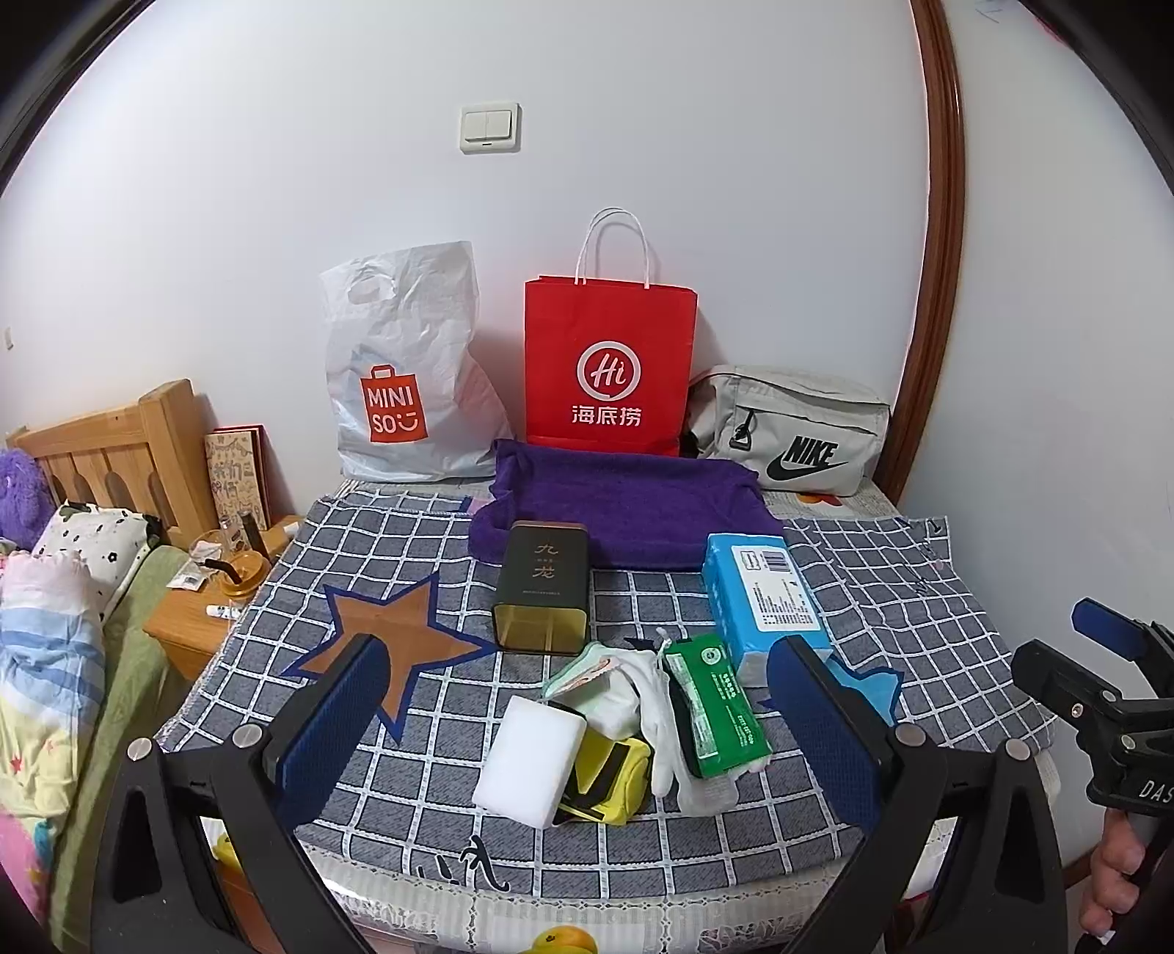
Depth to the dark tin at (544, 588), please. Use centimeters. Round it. Approximately 37 cm.
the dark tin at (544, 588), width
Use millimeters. Approximately 78 mm.
